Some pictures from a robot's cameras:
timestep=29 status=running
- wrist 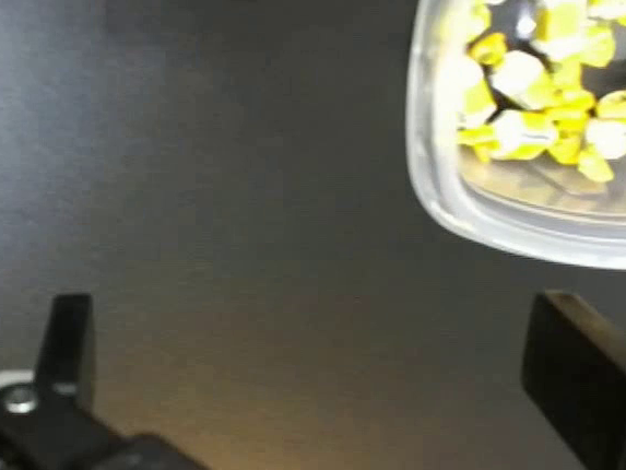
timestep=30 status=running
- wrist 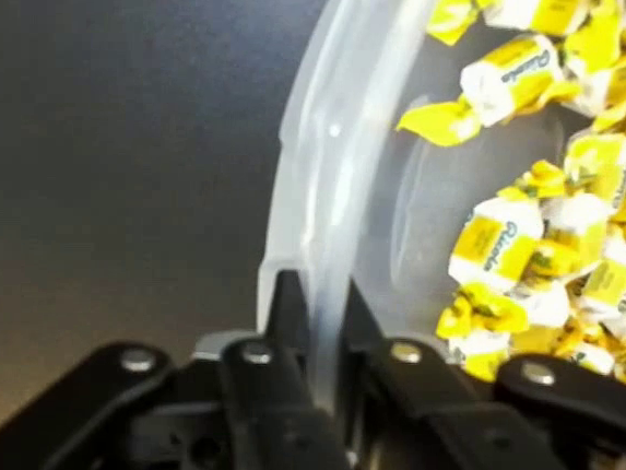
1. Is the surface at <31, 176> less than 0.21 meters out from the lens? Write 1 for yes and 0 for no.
0
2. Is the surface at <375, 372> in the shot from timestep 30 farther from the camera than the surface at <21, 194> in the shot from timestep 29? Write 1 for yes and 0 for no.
0
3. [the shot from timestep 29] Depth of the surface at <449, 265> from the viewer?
0.352 meters
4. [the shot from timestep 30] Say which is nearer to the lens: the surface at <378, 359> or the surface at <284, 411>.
The surface at <284, 411>
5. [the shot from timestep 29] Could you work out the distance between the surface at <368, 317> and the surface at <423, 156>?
0.101 meters
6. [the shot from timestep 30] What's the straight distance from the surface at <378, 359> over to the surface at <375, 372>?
0.003 meters
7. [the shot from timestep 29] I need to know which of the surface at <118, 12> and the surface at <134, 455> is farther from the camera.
The surface at <118, 12>
